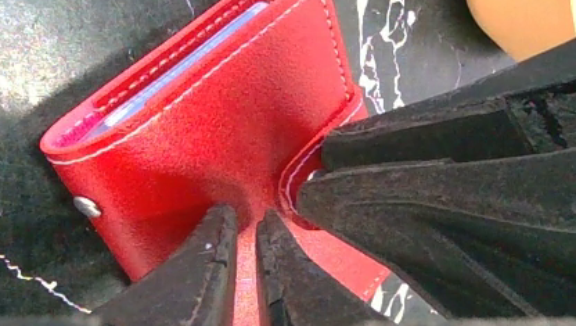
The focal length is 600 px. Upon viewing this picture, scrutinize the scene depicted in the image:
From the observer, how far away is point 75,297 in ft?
0.465

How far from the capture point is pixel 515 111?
0.119 metres

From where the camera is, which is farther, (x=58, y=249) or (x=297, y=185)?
(x=297, y=185)

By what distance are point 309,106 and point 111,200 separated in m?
0.057

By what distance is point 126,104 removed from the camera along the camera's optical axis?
0.430ft

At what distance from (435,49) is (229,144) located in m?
0.107

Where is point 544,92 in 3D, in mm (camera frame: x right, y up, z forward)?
(49, 13, 116)

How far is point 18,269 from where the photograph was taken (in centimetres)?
13.0

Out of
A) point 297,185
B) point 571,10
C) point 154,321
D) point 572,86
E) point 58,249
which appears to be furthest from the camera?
point 571,10

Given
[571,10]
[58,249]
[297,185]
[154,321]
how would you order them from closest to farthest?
[154,321], [58,249], [297,185], [571,10]

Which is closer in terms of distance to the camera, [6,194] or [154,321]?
[154,321]

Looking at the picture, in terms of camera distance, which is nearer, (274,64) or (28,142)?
(28,142)

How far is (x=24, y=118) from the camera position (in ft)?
0.397

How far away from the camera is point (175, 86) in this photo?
12.9 cm

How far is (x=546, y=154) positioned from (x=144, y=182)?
0.079m

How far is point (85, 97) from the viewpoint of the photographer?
129 millimetres

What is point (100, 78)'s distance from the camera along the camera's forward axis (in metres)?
0.130

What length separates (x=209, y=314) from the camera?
9.0 centimetres

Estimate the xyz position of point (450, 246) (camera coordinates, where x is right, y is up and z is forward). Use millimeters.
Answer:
(33, -17, 126)

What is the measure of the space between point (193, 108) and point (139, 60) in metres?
0.018

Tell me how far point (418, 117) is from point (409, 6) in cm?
7.7

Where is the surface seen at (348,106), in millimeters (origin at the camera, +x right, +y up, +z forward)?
(16, 16, 167)

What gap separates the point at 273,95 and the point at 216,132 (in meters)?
0.018
